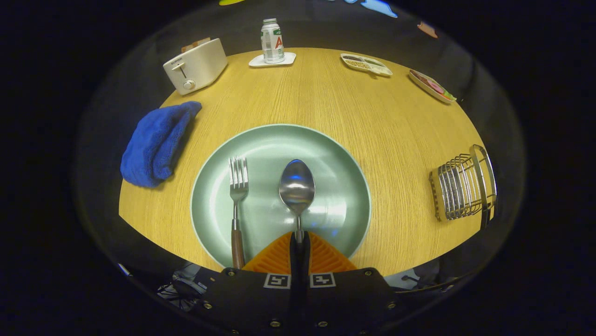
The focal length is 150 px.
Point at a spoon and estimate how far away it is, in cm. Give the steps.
Position in the image: (296, 182)
Endpoints: (283, 201), (312, 201)
Size in pixels = 312 - 283 = 29 px
Actual size ~ 2.8 cm
Depth = focal length * actual size / size in pixels = 150 * 2.8 / 29 = 14.5 cm
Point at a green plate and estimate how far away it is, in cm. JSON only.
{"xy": [272, 143], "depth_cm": 18.1}
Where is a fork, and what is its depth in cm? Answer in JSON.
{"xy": [239, 171], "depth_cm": 17.0}
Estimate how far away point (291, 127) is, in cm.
16.7
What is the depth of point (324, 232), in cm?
14.9
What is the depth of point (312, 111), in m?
0.226
